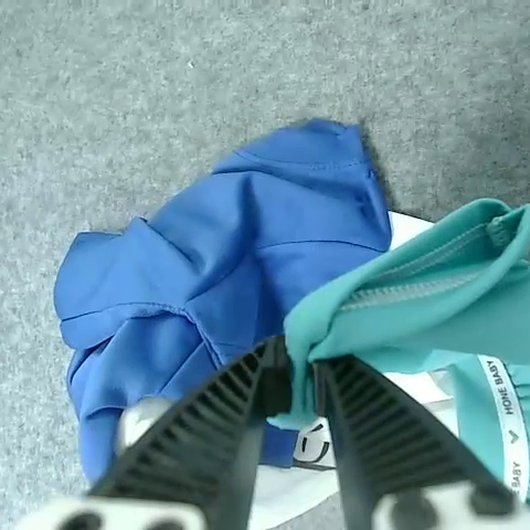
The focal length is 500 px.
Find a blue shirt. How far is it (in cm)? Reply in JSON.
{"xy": [216, 276], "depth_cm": 24.3}
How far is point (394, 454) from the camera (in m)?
0.089
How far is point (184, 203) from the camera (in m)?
0.266
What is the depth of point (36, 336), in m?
0.368
